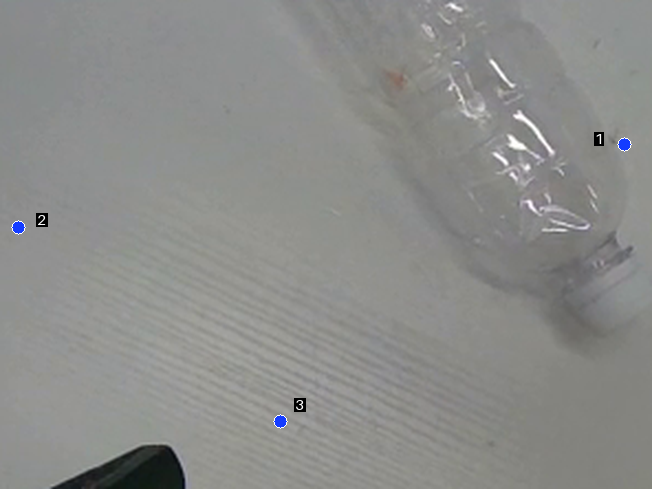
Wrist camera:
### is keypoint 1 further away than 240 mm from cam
yes

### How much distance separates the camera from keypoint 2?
It's about 338 mm away.

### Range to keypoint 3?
326 mm.

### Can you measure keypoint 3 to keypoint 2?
~118 mm

